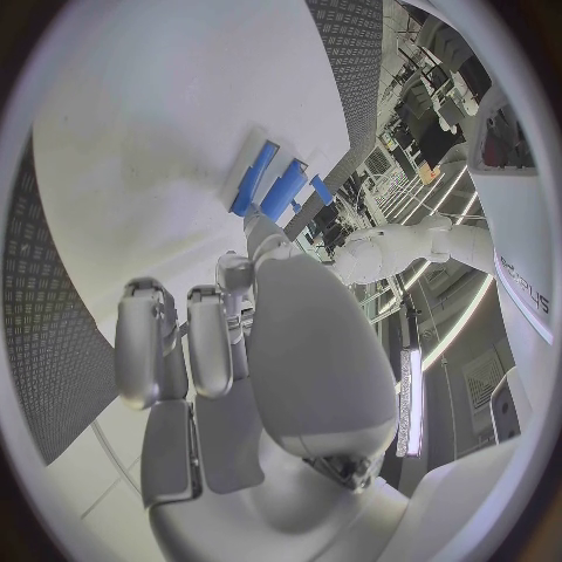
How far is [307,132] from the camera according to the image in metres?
0.13

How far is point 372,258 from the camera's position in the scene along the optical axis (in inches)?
13.06

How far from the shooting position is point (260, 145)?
0.292 ft

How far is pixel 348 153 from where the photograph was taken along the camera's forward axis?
293 mm

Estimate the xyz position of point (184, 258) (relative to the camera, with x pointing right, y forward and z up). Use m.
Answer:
(-0.089, 0.138, 0.017)

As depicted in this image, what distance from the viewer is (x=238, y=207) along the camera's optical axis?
11.8 cm

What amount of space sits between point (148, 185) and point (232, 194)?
6.6 centimetres

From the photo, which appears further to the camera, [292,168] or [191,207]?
[292,168]

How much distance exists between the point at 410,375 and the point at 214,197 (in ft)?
2.61

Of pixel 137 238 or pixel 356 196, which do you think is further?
pixel 356 196

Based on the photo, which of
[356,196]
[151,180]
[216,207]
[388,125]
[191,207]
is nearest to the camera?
[151,180]

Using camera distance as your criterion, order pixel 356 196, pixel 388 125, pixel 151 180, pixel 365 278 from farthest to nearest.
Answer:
pixel 388 125, pixel 356 196, pixel 365 278, pixel 151 180

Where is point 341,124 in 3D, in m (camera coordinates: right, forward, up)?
(0.087, 0.160, 0.166)

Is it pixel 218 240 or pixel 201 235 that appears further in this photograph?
pixel 218 240

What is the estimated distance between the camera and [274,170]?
0.385 ft

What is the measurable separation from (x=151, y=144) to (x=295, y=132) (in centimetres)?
11.8

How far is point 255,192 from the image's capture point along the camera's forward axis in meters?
0.12

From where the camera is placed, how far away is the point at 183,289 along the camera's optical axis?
7.26 inches

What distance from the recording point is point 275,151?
100 millimetres

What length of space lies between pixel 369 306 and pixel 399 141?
2.40 metres

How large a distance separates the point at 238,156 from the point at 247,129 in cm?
1.8

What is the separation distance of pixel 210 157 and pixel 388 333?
2808 millimetres

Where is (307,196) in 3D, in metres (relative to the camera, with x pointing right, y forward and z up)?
(0.064, 0.301, 0.137)
